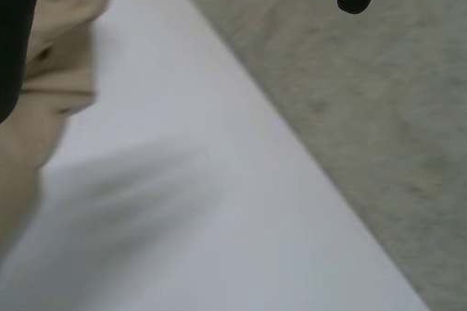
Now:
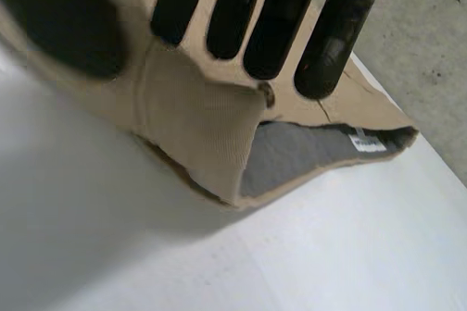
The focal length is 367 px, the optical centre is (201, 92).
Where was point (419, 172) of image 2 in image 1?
[285, 201]
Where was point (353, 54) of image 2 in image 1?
[254, 85]
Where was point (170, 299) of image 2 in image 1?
out of view
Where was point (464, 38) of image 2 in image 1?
[340, 73]
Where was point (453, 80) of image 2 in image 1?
[333, 108]
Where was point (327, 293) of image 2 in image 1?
out of view
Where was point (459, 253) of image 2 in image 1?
[298, 273]
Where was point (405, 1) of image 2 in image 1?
[294, 38]
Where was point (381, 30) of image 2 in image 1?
[276, 63]
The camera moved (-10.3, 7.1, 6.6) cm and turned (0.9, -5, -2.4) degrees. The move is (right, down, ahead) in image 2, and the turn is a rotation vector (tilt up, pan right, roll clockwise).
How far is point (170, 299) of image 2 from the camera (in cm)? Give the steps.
In image 1: out of view, so can't triangulate
Estimated depth ≈ 12.9 cm
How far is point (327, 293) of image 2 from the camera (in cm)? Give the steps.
In image 1: out of view, so can't triangulate
Estimated depth ≈ 18.0 cm
